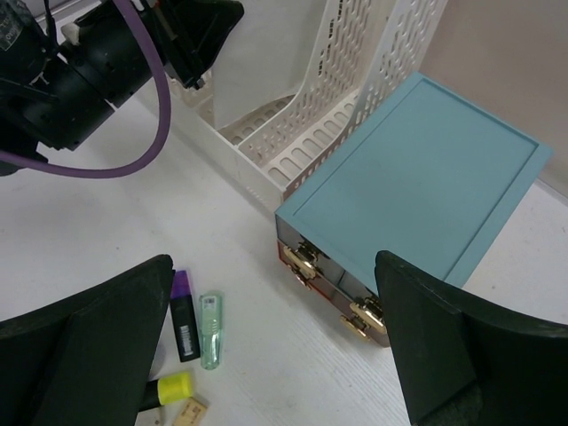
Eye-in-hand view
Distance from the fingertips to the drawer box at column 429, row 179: 23.2 cm.
